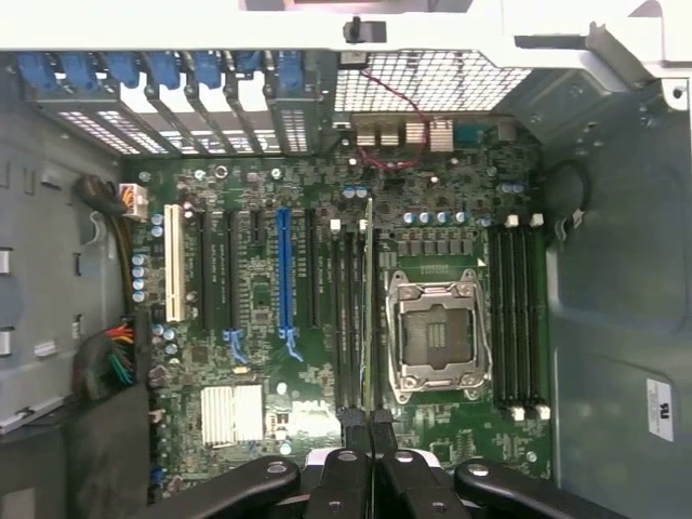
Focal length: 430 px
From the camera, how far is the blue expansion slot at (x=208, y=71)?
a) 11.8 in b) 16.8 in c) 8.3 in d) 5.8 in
c
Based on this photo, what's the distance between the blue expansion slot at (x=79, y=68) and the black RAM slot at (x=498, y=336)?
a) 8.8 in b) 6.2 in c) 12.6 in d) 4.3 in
c
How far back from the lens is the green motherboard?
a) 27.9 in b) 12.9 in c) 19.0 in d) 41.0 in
b
